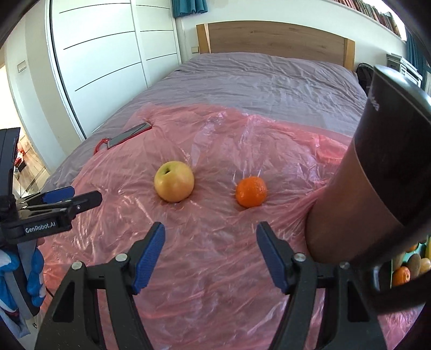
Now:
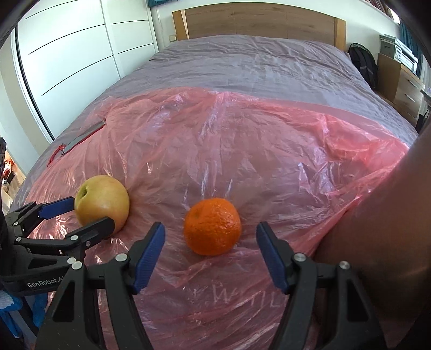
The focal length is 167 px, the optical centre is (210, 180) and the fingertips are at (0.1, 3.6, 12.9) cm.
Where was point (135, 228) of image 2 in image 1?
[200, 195]
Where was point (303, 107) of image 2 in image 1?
[305, 128]
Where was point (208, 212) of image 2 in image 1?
[250, 182]
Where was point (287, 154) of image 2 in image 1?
[291, 158]
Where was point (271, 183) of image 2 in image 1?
[281, 172]
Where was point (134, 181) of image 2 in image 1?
[196, 167]
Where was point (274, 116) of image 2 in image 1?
[285, 134]
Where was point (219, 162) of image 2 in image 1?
[252, 160]
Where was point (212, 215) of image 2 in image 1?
[253, 183]
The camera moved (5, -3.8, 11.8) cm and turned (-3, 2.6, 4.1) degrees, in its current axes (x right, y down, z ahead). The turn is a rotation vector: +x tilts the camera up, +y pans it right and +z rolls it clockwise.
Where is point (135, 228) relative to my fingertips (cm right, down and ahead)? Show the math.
In image 1: (200, 195)
Lens distortion: too large to triangulate
Depth ≈ 15.3 cm
Right of the camera ≈ -7.6 cm
Down from the camera ≈ 4.9 cm
From the fingertips = (right, down, depth) - fingertips = (-7.6, 4.9, 15.3) - (0.1, 3.6, 12.9) = (-7.7, 1.3, 2.4) cm
Between the fingers? no
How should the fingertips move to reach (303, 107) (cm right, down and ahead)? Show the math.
In image 1: (305, 128)
Lens distortion: too large to triangulate
Depth ≈ 20.8 cm
Right of the camera ≈ 14.4 cm
Down from the camera ≈ -11.4 cm
From the fingertips = (right, down, depth) - fingertips = (14.4, -11.4, 20.8) - (0.1, 3.6, 12.9) = (14.3, -15.0, 7.9) cm
Between the fingers? no
